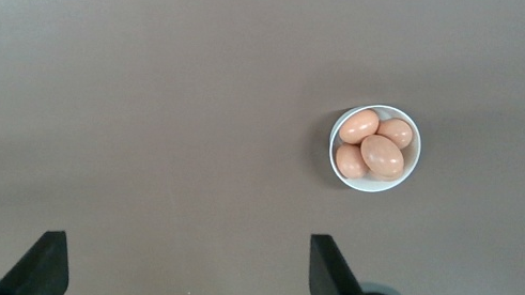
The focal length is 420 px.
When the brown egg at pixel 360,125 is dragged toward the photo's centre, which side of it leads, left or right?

Left.

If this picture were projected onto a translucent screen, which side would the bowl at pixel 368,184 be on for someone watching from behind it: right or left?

Left.

